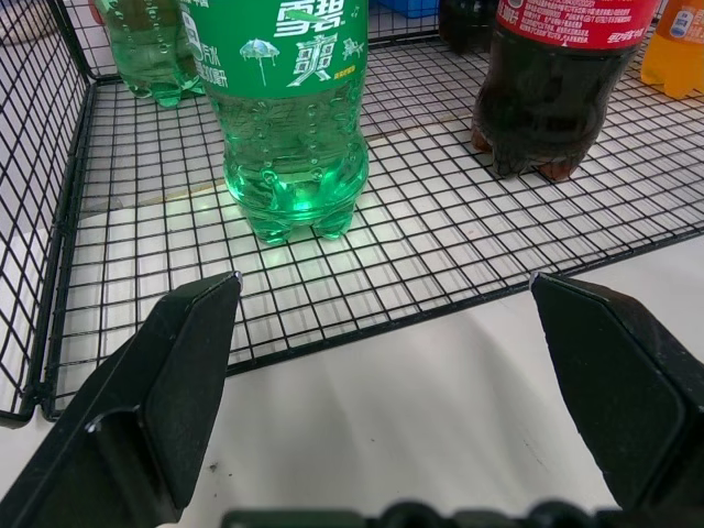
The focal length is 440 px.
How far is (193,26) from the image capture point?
0.128 metres

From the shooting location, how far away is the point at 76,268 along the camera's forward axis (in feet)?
0.628

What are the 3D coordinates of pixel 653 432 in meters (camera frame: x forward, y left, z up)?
(0.065, -0.046, -0.025)

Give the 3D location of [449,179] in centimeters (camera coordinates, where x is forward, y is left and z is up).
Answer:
(23.6, -5.3, 4.7)

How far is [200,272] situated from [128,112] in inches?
6.61

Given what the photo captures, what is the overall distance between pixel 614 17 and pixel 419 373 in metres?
0.155

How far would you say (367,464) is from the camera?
0.141m

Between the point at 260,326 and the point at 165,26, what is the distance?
196 mm

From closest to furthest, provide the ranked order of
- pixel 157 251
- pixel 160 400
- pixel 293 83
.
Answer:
pixel 160 400, pixel 293 83, pixel 157 251

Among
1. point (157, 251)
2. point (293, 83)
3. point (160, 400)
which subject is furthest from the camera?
point (157, 251)

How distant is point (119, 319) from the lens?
17.5 cm

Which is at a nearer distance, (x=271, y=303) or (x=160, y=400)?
(x=160, y=400)

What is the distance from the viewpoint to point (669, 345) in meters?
0.068

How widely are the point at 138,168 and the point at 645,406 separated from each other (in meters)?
0.252

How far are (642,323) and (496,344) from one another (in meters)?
0.098

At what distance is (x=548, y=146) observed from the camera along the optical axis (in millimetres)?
198

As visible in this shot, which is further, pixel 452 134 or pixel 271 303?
pixel 452 134

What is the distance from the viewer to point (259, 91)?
0.445 feet

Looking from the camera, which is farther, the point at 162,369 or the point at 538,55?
the point at 538,55

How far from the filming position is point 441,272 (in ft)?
0.631

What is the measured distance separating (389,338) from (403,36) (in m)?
0.294

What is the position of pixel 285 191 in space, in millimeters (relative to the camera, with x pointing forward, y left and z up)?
(168, 26, 28)

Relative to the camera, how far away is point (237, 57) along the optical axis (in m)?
0.128
